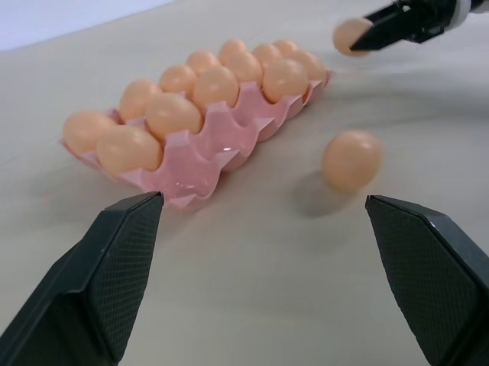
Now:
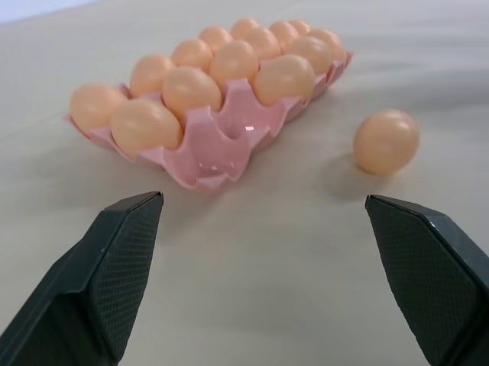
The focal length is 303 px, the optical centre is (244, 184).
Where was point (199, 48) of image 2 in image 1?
[184, 73]
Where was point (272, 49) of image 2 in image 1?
[253, 72]
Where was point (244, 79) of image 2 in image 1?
[223, 102]
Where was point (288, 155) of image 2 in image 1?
[264, 172]
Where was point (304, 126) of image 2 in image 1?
[283, 144]
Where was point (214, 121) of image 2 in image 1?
[191, 143]
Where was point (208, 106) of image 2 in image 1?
[186, 129]
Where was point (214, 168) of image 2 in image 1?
[190, 186]
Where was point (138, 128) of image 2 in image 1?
[120, 152]
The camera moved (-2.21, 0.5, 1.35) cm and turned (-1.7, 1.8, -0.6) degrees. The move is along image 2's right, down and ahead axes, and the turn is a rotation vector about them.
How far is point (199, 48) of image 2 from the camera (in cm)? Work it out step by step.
In image 1: (184, 73)
Lens distortion: small
Without the rotation = (184, 73) rotated by (1.7, -1.8, 0.6) degrees = (175, 61)
Disparity in x = 175 - 199 = -24 px
Pixels from centre = 175 - 244 = -69 px
Depth = (focal length · move right - pixels from centre · move ahead) / disparity = (303 · (-2.21) - (-69) · 1.35) / (-24) = (-669.63 - (-93.15)) / (-24) = -576.48 / (-24) = 24.0 cm
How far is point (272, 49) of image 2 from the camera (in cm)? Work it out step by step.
In image 1: (253, 72)
Lens distortion: small
Without the rotation = (253, 72) rotated by (1.7, -1.8, 0.6) degrees = (245, 62)
Disparity in x = 245 - 272 = -27 px
Pixels from centre = 245 - 244 = 1 px
Depth = (focal length · move right - pixels from centre · move ahead) / disparity = (303 · (-2.21) - 1 · 1.35) / (-27) = (-669.63 - 1.35) / (-27) = -670.98 / (-27) = 24.9 cm
